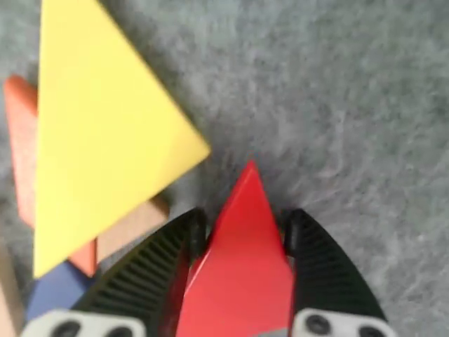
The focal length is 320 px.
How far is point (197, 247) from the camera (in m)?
0.111
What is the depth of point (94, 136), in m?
0.091
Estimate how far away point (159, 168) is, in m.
0.097
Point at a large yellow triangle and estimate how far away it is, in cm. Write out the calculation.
Location: (99, 134)
Edge pixels: (38, 138), (206, 143)
Size in the image = sqrt((206 - 38)^2 + (143 - 138)^2) = 168 px
True size ≈ 4.8 cm
Distance = focal length * true size / size in the image = 320 * 4.8 / 168 = 9.1 cm
